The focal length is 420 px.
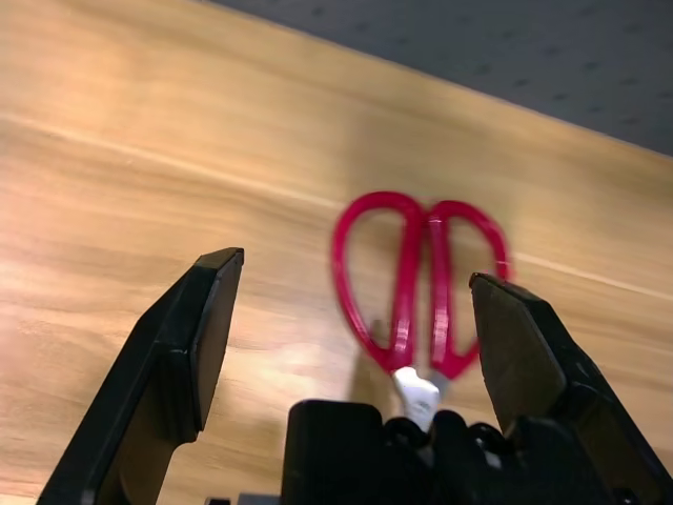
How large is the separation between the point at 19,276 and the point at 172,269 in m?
0.057

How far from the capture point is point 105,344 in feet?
0.513

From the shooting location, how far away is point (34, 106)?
184 mm

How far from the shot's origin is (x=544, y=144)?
0.215m

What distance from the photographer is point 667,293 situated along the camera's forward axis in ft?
0.637

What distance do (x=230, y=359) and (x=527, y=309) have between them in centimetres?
11.1

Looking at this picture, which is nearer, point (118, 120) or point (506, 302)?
point (506, 302)

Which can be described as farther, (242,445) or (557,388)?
(242,445)

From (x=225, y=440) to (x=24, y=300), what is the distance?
9.3 cm

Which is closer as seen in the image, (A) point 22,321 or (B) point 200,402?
(B) point 200,402

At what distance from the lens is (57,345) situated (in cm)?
15.3

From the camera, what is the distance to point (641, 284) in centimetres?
19.4

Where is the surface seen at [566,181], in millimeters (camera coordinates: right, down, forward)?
(117, -37, 209)

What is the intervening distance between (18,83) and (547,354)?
0.764 feet

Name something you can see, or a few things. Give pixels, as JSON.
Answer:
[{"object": "scissors", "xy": [421, 289]}]

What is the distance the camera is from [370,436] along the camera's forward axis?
6.1 cm

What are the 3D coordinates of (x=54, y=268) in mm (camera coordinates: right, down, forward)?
(-110, 6, 162)

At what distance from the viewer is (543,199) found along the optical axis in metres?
0.204
